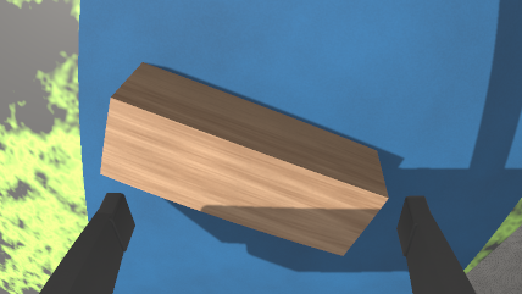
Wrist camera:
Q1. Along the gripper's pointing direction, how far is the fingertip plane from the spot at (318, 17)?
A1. 2.4 centimetres

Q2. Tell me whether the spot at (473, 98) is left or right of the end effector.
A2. right

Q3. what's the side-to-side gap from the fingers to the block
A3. left 0.6 centimetres

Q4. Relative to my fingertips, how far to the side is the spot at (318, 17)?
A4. right 2.0 centimetres

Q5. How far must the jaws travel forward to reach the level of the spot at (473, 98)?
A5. 2.1 centimetres

